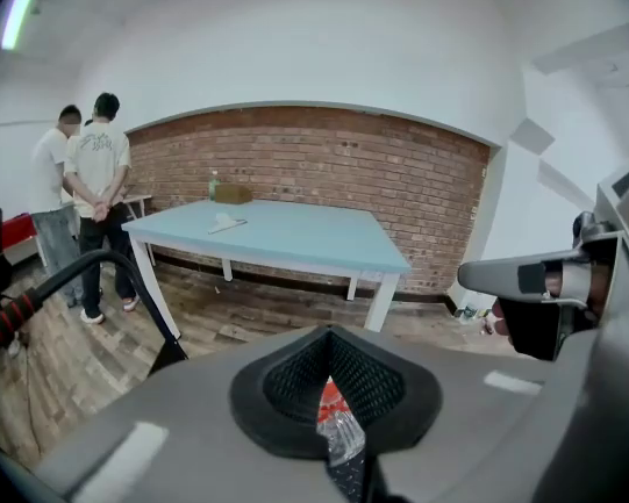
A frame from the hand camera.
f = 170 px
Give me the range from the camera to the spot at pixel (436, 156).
95.3 centimeters.
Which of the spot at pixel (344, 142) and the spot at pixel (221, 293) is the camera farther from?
The spot at pixel (221, 293).
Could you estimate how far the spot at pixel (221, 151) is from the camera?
115.3 centimeters.
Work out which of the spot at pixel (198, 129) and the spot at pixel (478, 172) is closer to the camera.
The spot at pixel (478, 172).
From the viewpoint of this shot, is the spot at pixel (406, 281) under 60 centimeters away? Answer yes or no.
No.
